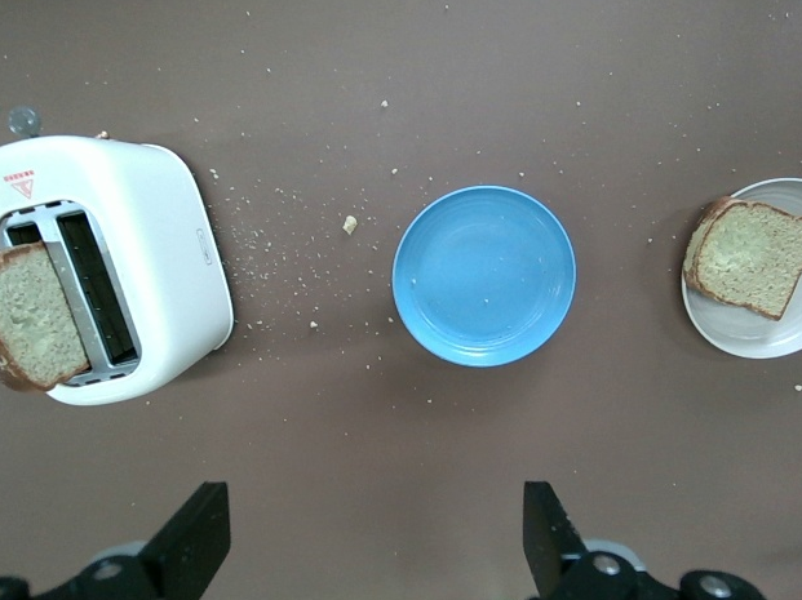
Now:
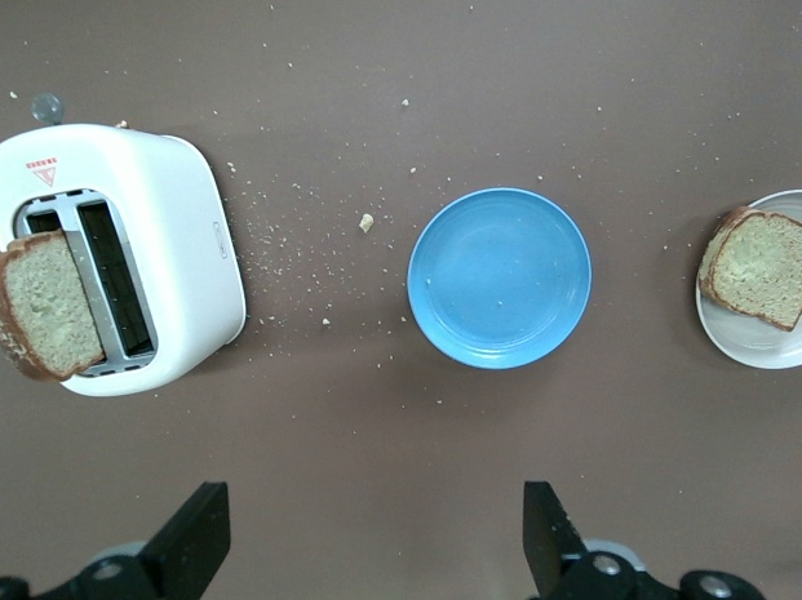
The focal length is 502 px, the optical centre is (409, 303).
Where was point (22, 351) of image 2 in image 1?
[3, 363]
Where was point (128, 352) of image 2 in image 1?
[113, 361]
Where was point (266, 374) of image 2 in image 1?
[256, 379]
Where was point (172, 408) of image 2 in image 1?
[164, 415]
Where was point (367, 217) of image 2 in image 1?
[350, 219]
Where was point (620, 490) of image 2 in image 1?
[614, 485]
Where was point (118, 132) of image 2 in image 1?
[96, 143]
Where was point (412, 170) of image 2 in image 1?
[394, 171]
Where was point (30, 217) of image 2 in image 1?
[10, 229]
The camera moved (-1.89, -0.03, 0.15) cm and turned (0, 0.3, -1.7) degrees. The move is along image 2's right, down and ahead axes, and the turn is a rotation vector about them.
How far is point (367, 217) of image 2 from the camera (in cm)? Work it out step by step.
Match in image 1: (350, 219)
Lens distortion: small
With the camera's turn undone = (350, 219) rotated by (0, -0.3, 1.7) degrees = (350, 217)
Disparity in x = 350 − 367 = -17 px
Pixels from centre = 350 − 409 = -59 px
Depth = (focal length × move right − pixels from centre × move ahead) / disparity = (502 × (-1.89) − (-59) × 0.15) / (-17) = (-948.78 − (-8.85)) / (-17) = -939.93 / (-17) = 55.3 cm
